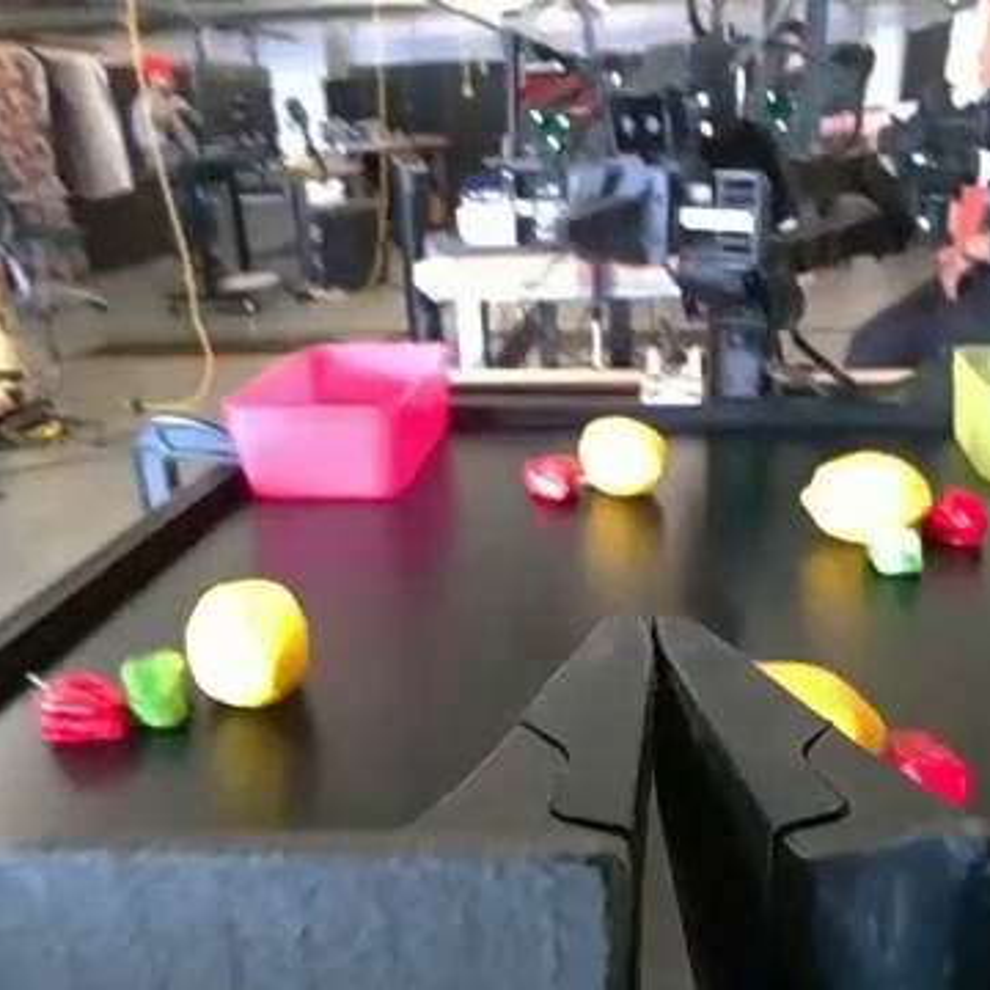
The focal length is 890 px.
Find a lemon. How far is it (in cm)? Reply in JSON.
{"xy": [620, 452], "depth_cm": 59.3}
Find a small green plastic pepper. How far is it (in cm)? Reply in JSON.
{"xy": [158, 688], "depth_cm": 38.2}
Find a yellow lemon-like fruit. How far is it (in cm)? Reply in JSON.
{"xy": [248, 620], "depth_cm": 38.5}
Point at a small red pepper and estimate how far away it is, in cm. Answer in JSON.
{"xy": [958, 521], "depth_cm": 51.2}
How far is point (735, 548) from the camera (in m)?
0.526
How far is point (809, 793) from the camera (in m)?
0.063
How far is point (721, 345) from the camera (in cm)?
72.6
